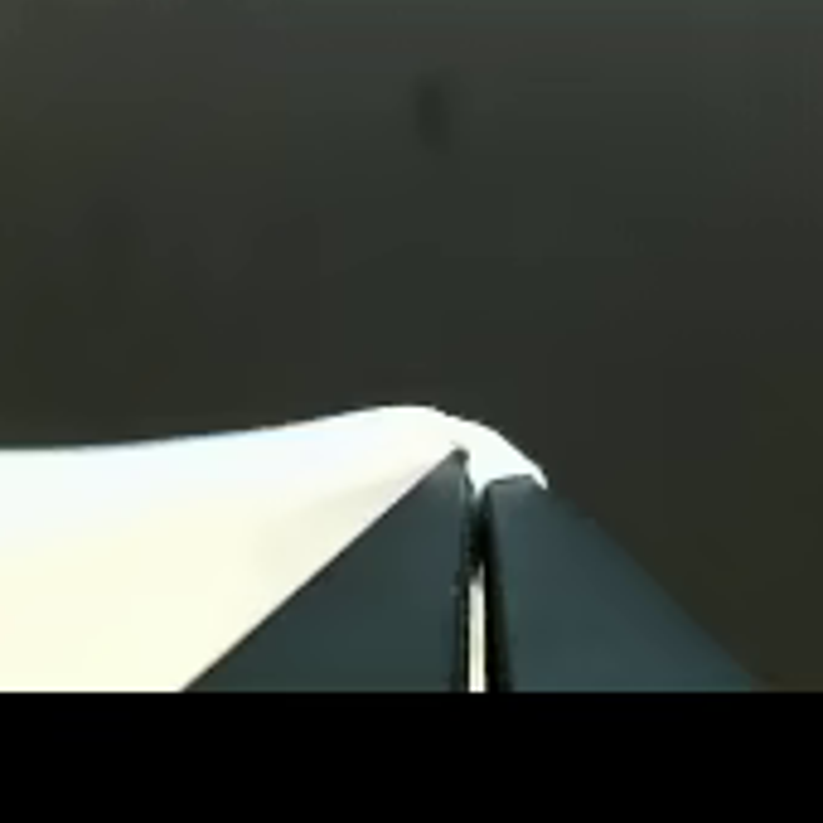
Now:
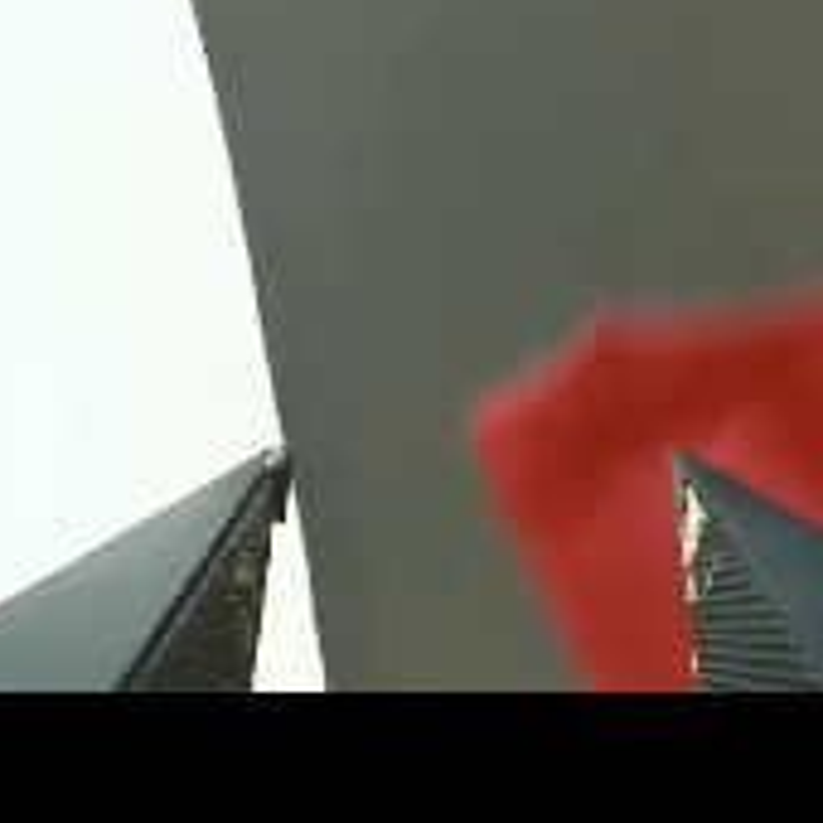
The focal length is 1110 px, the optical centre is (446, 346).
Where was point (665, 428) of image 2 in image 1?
out of view
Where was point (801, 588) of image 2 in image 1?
on the gripper
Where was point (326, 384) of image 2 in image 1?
out of view
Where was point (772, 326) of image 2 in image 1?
out of view
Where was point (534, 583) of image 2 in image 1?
out of view
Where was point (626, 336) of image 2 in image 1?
out of view
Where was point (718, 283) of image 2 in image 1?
out of view
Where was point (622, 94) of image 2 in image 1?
out of view
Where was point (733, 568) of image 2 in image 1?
on the gripper
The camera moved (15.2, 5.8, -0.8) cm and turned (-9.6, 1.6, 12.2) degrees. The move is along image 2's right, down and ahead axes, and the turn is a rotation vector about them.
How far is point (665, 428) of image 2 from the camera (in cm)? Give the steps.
Match in image 1: out of view, so can't triangulate
Depth by eye: about 36.1 cm
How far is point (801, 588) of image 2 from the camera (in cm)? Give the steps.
Match in image 1: it moves with the camera, so can't triangulate
Depth by eye: about 12.0 cm
